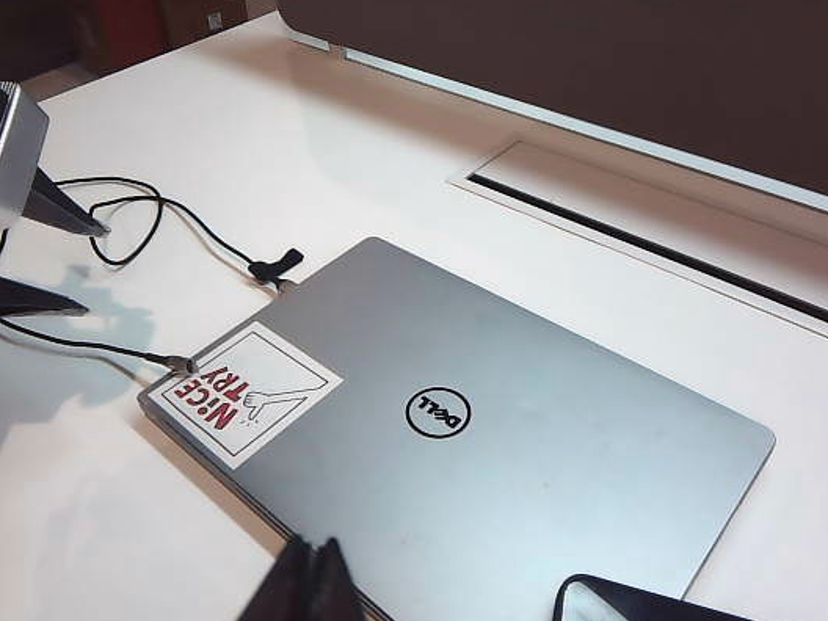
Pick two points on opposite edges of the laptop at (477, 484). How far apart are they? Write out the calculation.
Physical size ≈ 32.2 cm
Edge pixels: (206, 349), (686, 589)
Apparent size = √((686 - 206)² + (589 - 349)²) = 537 px
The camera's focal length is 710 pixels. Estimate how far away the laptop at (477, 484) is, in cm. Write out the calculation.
Depth = focal length · physical size / apparent size = 710 · 32.2 / 537 = 42.6 cm
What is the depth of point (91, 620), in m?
0.370
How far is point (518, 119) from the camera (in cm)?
77.5
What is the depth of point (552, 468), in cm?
40.4
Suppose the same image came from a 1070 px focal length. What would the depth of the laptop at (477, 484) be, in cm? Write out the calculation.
Depth = focal length · physical size / apparent size = 1070 · 32.2 / 537 = 64.2 cm
